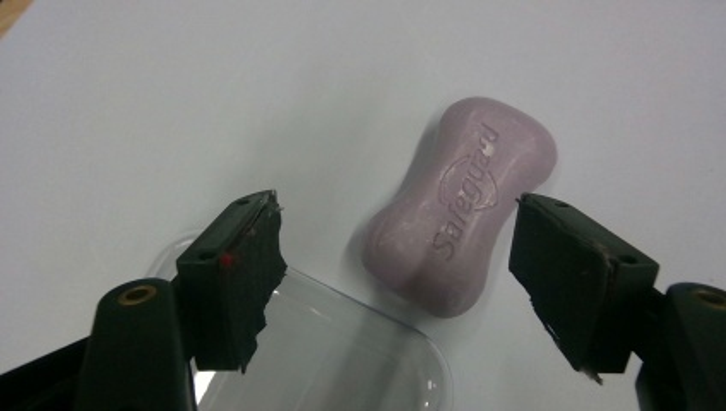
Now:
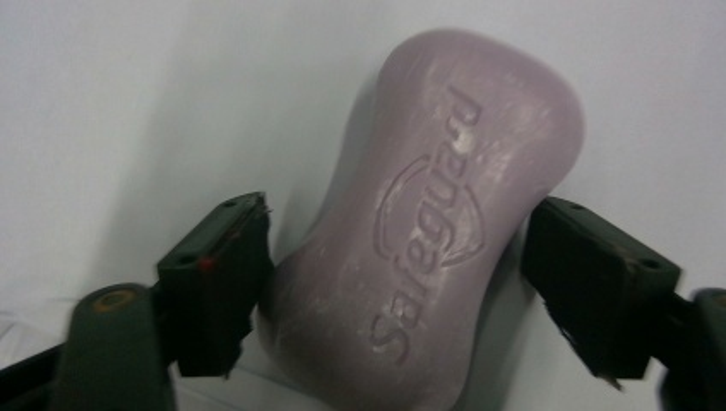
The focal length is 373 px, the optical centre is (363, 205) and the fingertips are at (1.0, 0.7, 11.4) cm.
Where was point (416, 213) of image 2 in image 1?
[461, 183]
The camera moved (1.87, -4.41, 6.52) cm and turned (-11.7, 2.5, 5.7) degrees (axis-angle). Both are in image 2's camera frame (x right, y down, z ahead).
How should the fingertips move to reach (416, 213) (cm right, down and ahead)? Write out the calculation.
Match in image 1: (461, 183)
Lens distortion: small
With the camera's turn undone = (461, 183) rotated by (11.7, -2.5, -5.7) degrees = (440, 96)
Shift in y = 96 − 213 = -117 px
Pixels from centre = 96 − 205 = -109 px
Depth = (focal length × move down − pixels from centre × move ahead) ÷ shift = (373 × (-4.41) − (-109) × 6.52) ÷ (-117) = (-1644.93 − (-710.68)) ÷ (-117) = -934.25 ÷ (-117) = 8.0 cm
Right of the camera = (x − centre x) × depth ÷ focal length = (416 − 363) × 8.0 ÷ 373 = 1.1 cm
Down from the camera = (y − centre y) × depth ÷ focal length = (213 − 205) × 8.0 ÷ 373 = 0.2 cm
Offset = (right, down, depth) − fingertips = (1.1, 0.2, 8.0) − (1.0, 0.7, 11.4) = (0.1, -0.5, -3.4) cm
Would the fingertips close on that exact spot? maybe
